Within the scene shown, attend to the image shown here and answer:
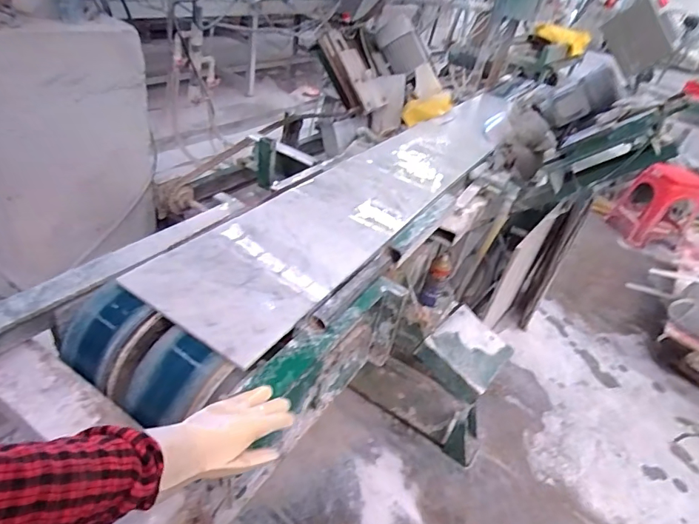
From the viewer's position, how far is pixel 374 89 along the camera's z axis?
66.26 inches

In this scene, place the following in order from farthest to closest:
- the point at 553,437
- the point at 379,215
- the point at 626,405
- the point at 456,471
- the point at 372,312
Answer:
the point at 626,405 > the point at 553,437 > the point at 456,471 > the point at 379,215 > the point at 372,312

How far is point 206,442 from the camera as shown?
51.7 centimetres

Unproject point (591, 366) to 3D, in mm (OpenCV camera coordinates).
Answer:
(1050, 455, 1891)

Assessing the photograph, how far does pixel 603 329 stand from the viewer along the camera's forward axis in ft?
6.843

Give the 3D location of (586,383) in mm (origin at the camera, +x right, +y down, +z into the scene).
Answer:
(981, 502, 1805)

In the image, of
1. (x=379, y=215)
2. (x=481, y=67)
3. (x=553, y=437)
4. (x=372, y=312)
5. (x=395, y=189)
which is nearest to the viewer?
(x=372, y=312)

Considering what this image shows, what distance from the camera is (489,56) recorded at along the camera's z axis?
2241mm

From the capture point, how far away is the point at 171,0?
5.504 ft

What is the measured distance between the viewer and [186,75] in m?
2.231

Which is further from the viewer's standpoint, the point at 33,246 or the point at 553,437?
the point at 553,437

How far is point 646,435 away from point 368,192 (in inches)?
57.00

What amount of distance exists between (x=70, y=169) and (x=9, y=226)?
0.299 metres

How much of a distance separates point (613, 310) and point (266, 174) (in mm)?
1865

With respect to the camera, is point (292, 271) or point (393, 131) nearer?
point (292, 271)

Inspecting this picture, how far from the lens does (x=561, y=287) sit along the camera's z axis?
7.294 feet

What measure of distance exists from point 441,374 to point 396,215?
520mm

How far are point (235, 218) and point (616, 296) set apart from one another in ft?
6.972

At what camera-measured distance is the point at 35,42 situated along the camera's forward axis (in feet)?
3.519

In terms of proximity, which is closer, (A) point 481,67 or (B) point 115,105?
(B) point 115,105

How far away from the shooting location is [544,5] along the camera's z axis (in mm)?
2077

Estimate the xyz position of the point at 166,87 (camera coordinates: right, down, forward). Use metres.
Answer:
(-0.959, -0.916, 2.287)

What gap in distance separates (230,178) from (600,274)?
200.1cm
